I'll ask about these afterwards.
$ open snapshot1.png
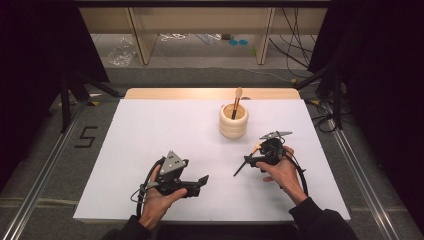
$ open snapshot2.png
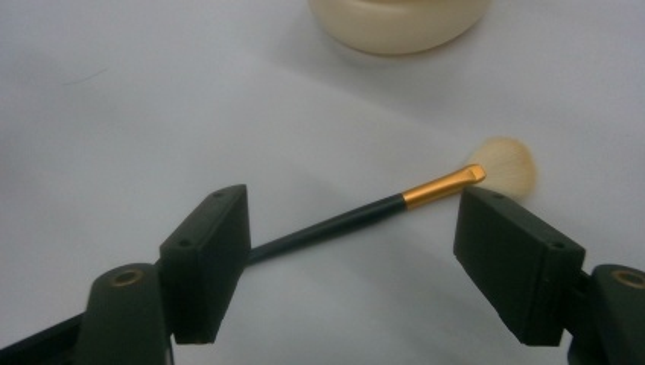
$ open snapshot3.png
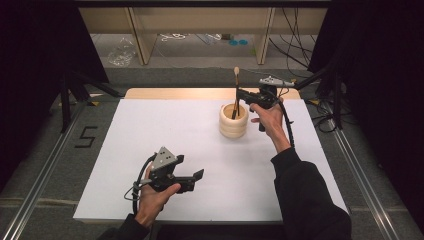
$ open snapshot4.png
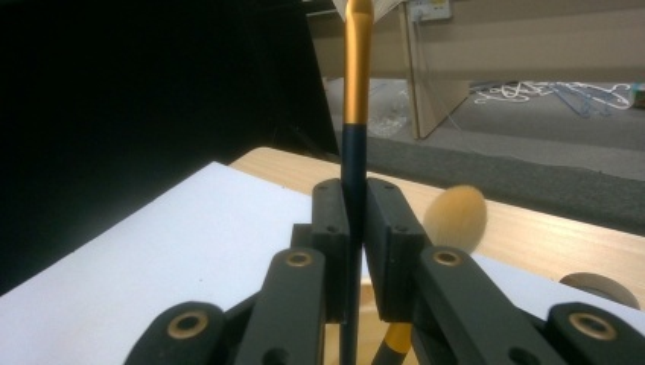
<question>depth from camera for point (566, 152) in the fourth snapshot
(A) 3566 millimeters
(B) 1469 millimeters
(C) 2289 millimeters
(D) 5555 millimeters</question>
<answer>(B) 1469 millimeters</answer>
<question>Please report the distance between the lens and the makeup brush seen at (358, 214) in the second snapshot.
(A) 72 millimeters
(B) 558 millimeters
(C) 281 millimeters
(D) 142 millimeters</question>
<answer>(D) 142 millimeters</answer>
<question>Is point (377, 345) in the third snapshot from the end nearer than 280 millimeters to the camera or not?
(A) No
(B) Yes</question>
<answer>(B) Yes</answer>
